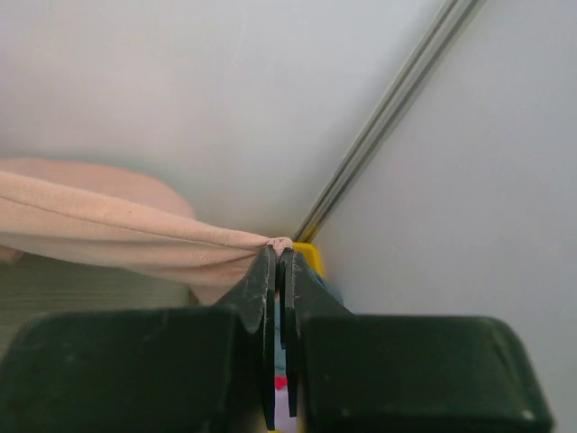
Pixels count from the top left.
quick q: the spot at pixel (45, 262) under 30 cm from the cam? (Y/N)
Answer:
N
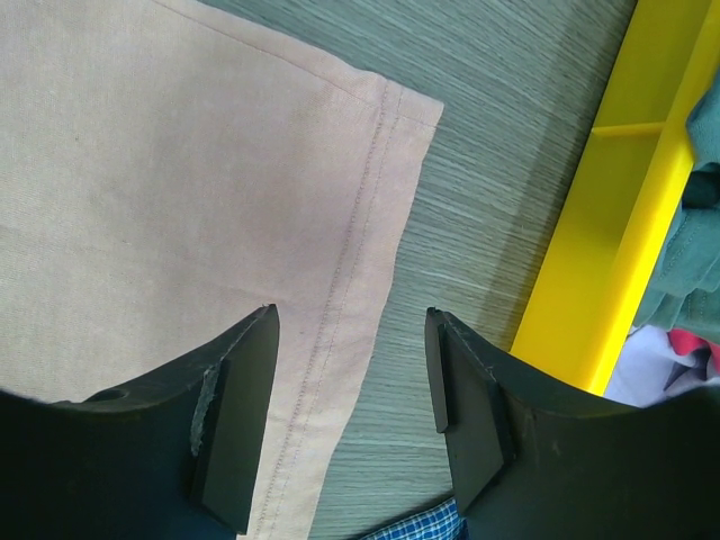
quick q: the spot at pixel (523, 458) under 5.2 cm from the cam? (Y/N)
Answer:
N
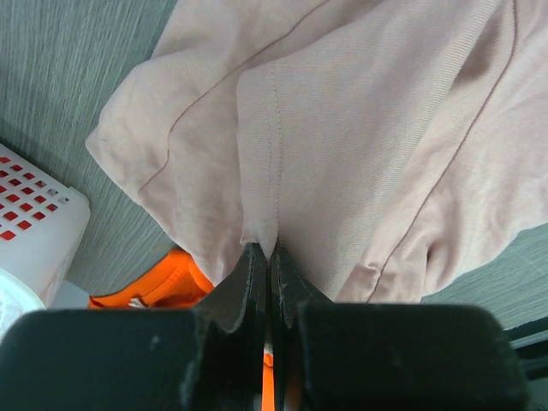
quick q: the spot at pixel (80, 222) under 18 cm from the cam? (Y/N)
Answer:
N
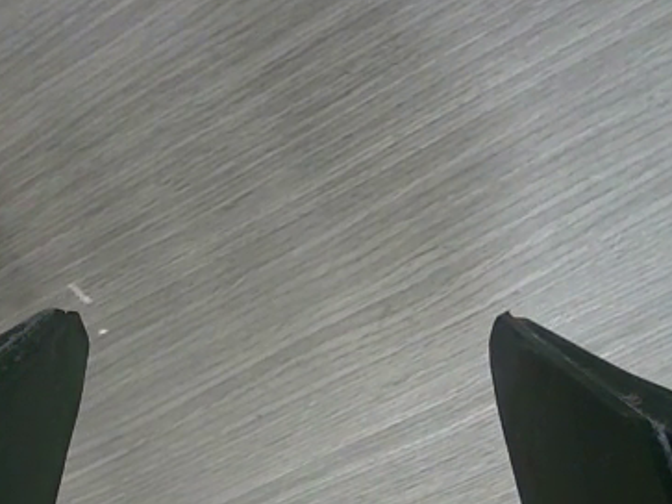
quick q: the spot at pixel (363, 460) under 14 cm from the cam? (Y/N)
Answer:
N
